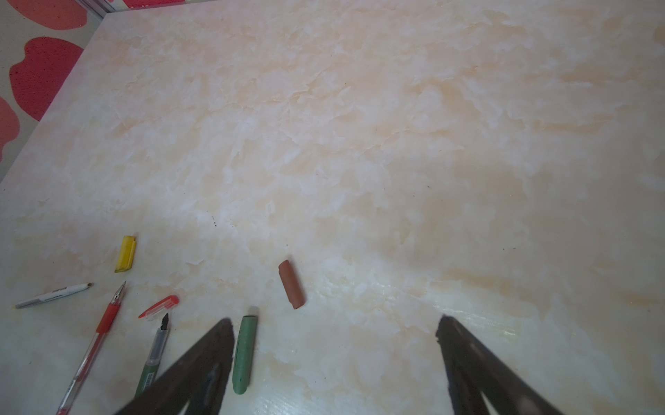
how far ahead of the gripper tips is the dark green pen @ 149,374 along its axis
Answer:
About 7.4 cm, forward only.
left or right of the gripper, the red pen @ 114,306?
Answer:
Left, that's it.
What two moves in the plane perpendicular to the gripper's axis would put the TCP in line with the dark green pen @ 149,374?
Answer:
Move the gripper 19.1 cm left and 16.7 cm down.
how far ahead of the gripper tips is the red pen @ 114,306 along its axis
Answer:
It's 12.8 cm.
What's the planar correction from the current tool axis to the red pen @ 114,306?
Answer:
Aligning the claw with the red pen @ 114,306 in the tool frame takes 26.1 cm left and 13.9 cm down.
